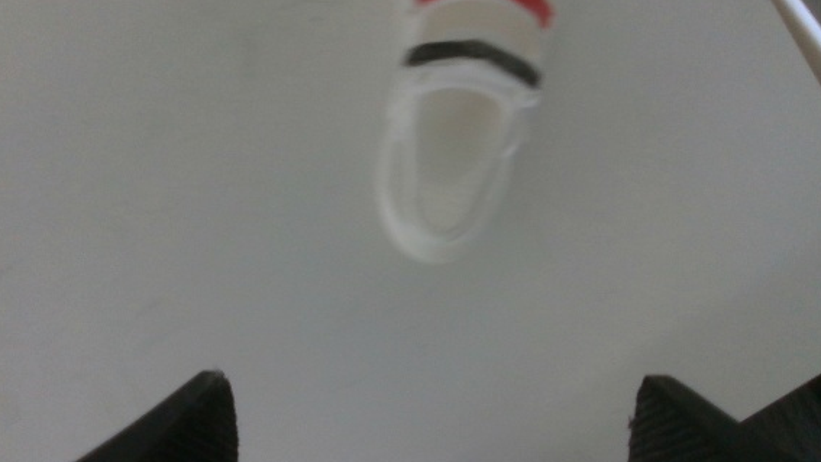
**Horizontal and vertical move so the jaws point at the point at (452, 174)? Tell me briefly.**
Shift it 1.1 cm right and 1.5 cm up.

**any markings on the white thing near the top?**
Yes, it has a dark band across it and a bit of red at the top edge of the photo.

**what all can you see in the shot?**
A rounded white object with a dark band and a red part, a pale rod at the top right, and dark gripper fingers over a light grey surface.

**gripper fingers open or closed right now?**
open, spread apart

